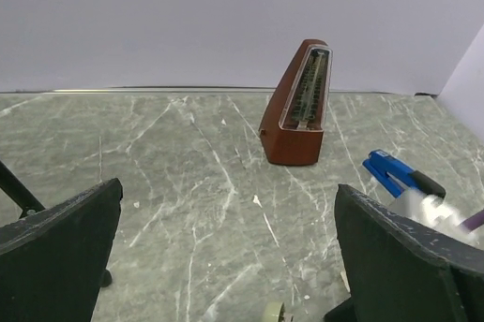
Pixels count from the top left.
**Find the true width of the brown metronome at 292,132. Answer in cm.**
9.6 centimetres, roughly.

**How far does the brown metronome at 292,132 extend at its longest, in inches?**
Maybe 8.1 inches.

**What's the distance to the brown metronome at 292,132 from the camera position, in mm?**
Estimated at 602 millimetres.

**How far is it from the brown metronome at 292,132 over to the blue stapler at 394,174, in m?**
I'd say 0.195 metres.

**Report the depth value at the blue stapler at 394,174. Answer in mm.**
That's 628 millimetres.

